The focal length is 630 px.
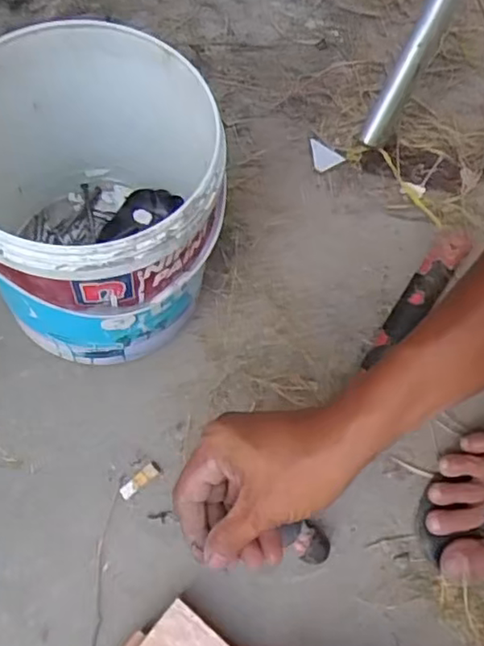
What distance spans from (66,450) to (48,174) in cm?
22.9

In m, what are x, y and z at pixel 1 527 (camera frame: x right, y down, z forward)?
(-0.182, 0.154, 0.468)

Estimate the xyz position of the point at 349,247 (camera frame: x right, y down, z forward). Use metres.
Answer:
(0.097, -0.068, 0.573)

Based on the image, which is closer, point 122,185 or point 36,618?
point 36,618

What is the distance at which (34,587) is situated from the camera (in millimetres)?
463

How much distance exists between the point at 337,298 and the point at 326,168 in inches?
4.99

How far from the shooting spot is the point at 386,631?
0.479 m

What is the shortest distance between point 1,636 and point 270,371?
28.3cm

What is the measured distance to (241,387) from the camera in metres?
0.522

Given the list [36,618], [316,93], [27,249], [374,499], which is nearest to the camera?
[27,249]

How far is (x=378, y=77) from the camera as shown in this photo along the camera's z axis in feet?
2.057

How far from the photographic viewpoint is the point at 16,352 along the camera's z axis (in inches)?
19.68

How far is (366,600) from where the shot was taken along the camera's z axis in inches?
18.76

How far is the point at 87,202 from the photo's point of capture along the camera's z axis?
0.552 m

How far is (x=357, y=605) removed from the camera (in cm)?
47.6

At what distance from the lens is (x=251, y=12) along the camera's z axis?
63.4 centimetres

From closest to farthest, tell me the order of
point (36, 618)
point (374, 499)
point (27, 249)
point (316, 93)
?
point (27, 249)
point (36, 618)
point (374, 499)
point (316, 93)

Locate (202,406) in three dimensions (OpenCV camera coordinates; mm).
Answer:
(-33, 68, 517)

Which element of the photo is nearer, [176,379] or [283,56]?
[176,379]

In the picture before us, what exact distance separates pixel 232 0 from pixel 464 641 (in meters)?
0.615

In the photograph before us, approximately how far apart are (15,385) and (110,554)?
151mm

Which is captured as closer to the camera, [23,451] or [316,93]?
[23,451]

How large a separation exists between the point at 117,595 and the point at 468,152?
49.7cm
